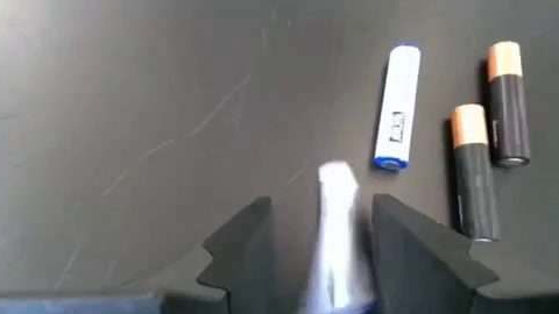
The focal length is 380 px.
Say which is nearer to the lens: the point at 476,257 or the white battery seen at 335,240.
The point at 476,257.
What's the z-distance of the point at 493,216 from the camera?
4.3 inches.
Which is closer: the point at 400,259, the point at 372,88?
The point at 400,259.
